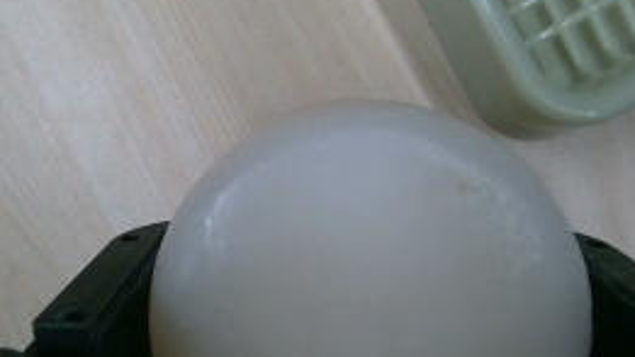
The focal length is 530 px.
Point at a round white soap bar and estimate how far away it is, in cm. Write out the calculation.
Position in the image: (371, 302)
Edge pixels: (152, 304), (589, 304)
Apparent size = 589 - 152 = 437 px
Physical size ≈ 6.2 cm
Distance from the camera = focal length * physical size / apparent size = 530 * 6.2 / 437 = 7.5 cm
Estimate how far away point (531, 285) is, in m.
0.070
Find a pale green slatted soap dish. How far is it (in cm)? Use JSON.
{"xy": [582, 13], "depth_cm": 14.8}
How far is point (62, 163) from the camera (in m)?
0.167
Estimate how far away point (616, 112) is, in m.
0.131
